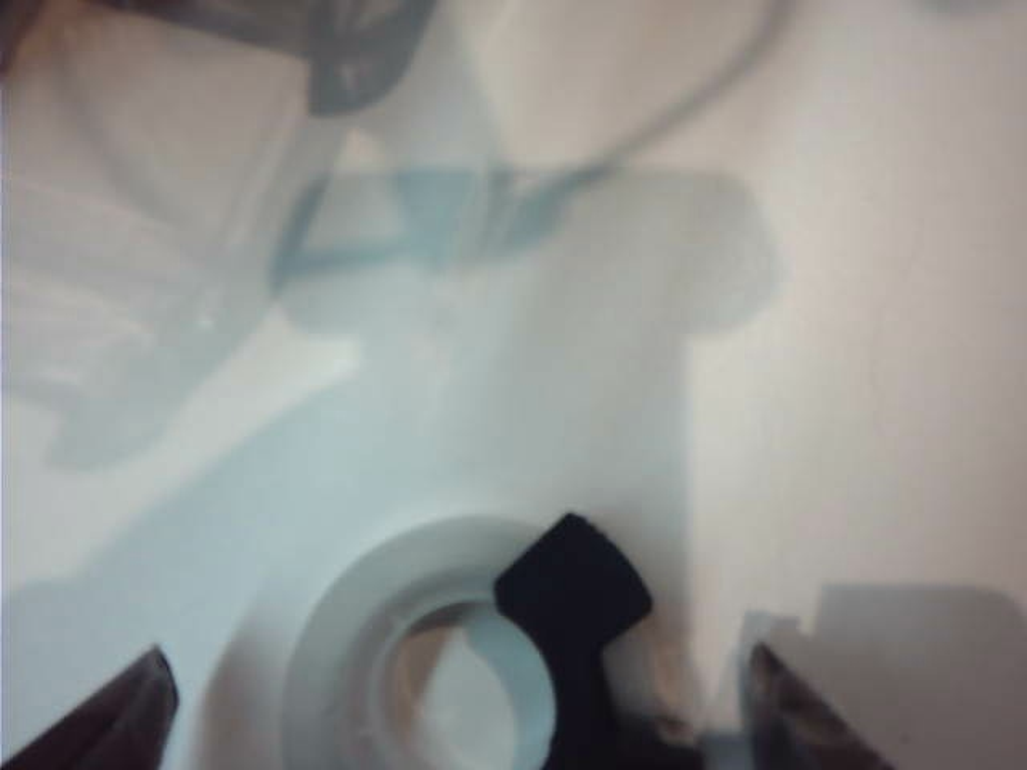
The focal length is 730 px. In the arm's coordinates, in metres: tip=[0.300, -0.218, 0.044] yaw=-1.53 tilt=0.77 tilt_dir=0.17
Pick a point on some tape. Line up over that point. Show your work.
Tape: pixel (442, 658)
Going straight down, the gripper lands at: (475, 665)
Error right in the picture ≈ -0.005 m
Error up in the picture ≈ 0.000 m
Picture right, in the arm's axes = (cos(yaw), sin(yaw)) = (cos(-1.53), sin(-1.53)) = (0.041, -0.999)
Picture up, in the arm's axes = (-sin(yaw), cos(yaw)) = (0.999, 0.041)
Move = error right × picture right + error up × picture up = -0.005 × (0.041, -0.999) + 0.000 × (0.999, 0.041) = (0.000, 0.005) m
New position = tip + move = (0.300, -0.218) + (0.000, 0.005) = (0.300, -0.213) m
Distance to move = √(0.000² + 0.005²) = 0.005 m
Lined up to begin with (within 0.02 m)? 0.005 < 0.02, so yes
